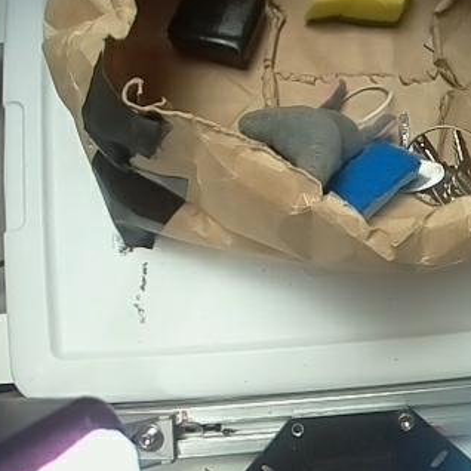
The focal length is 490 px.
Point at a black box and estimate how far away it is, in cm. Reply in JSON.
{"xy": [221, 22], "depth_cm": 28.4}
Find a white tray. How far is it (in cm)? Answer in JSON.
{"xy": [332, 316], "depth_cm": 28.9}
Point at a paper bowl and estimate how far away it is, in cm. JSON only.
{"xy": [286, 214], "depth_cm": 17.9}
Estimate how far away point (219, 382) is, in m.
0.288
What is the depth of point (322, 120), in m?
0.255
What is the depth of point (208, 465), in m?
0.284
